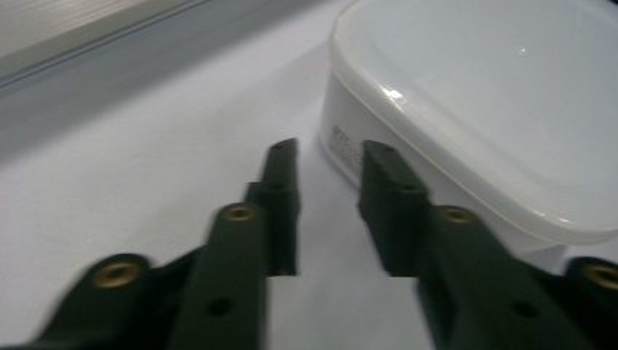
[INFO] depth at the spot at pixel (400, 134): 101 millimeters
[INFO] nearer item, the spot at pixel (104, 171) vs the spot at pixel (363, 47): the spot at pixel (363, 47)
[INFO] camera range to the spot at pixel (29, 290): 115 millimeters
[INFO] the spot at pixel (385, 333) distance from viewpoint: 123 millimeters
